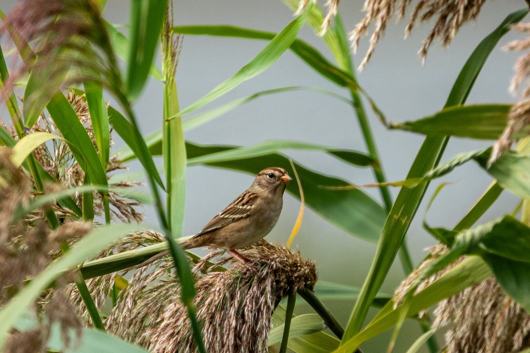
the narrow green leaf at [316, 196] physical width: 2.8 cm
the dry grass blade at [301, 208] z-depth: 62.6 cm
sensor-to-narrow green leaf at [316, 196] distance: 66.8 cm
